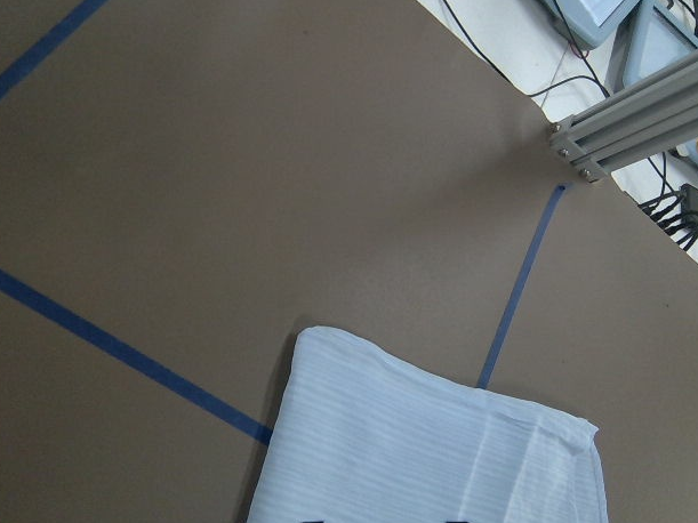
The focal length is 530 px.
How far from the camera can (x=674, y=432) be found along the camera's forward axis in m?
0.53

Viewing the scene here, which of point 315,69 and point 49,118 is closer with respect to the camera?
point 49,118

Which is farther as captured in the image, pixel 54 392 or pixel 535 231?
pixel 535 231

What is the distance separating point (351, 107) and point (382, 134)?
1.31 inches

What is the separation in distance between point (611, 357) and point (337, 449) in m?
0.30

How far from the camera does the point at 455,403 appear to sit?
1.365 ft

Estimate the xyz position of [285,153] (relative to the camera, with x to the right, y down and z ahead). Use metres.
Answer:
(-0.048, -0.080, 0.397)

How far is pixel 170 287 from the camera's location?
1.111 ft

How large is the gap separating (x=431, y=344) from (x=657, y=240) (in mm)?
331

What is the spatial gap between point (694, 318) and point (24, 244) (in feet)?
2.09

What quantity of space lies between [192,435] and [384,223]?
0.689ft

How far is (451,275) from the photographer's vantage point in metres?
0.44

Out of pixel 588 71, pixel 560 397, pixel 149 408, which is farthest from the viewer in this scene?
pixel 588 71

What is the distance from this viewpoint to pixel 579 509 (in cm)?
44.9

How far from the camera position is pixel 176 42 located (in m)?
0.38

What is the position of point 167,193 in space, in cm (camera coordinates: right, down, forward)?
(-12.0, -4.5, 35.0)

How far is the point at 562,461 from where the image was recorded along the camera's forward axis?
0.45m

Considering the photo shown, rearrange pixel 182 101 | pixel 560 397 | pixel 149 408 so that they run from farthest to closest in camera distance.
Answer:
1. pixel 560 397
2. pixel 182 101
3. pixel 149 408

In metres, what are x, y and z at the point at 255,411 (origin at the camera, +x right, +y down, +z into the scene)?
(-0.061, 0.098, 0.346)

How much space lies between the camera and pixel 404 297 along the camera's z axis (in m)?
0.42

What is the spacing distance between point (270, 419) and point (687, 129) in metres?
0.41

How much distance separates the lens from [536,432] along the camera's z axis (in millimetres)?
446

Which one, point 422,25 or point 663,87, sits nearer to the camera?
point 663,87
